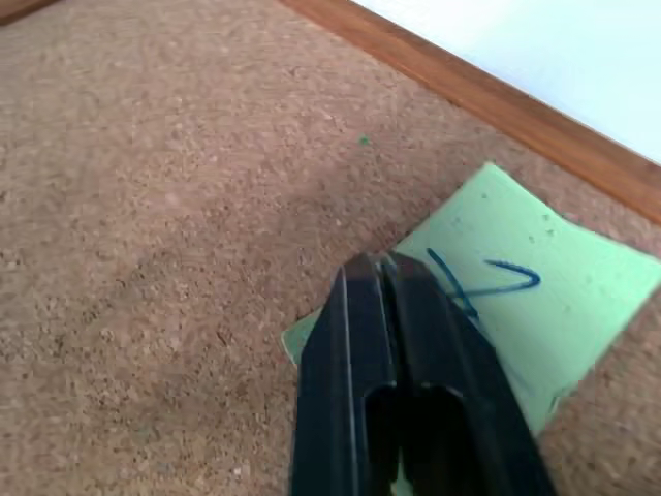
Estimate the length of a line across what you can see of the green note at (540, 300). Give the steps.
Real span ~ 5.1 cm
Edge pixels: (434, 214), (604, 352)
Apparent span = sqrt((604 - 434)**2 + (352 - 214)**2) = 219 px
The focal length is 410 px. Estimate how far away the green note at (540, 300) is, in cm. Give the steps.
Distance from the camera = focal length * real span / apparent span = 410 * 5.1 / 219 = 9.5 cm
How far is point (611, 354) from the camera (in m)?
0.091
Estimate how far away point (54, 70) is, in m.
0.153
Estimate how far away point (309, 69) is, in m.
0.145
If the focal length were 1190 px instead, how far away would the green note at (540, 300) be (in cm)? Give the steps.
Distance from the camera = focal length * real span / apparent span = 1190 * 5.1 / 219 = 27.7 cm
